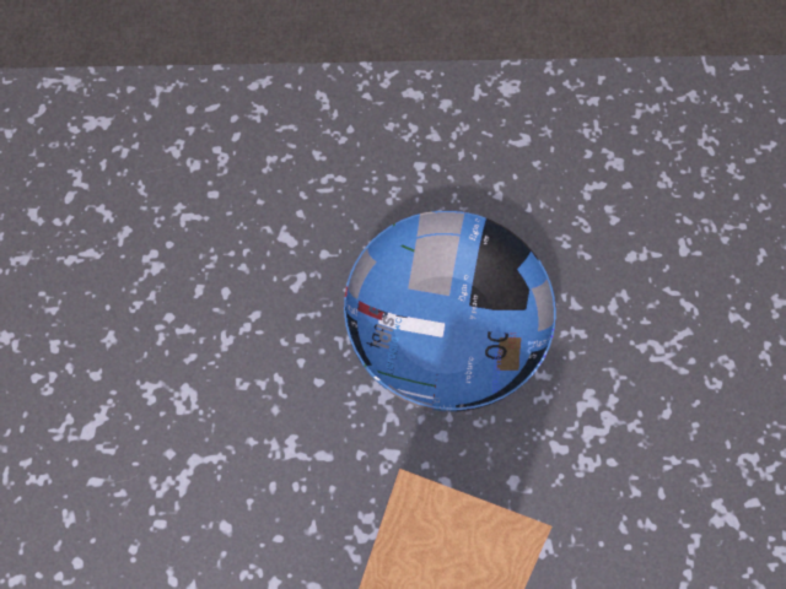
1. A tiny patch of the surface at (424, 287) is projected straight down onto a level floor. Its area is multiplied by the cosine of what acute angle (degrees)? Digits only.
1
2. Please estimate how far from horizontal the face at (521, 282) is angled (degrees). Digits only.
46
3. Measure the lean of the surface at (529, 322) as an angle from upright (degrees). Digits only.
47
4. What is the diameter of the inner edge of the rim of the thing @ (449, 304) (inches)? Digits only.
4.9
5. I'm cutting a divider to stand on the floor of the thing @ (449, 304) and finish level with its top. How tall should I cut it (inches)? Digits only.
1.4
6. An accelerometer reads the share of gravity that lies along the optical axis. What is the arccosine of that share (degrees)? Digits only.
21
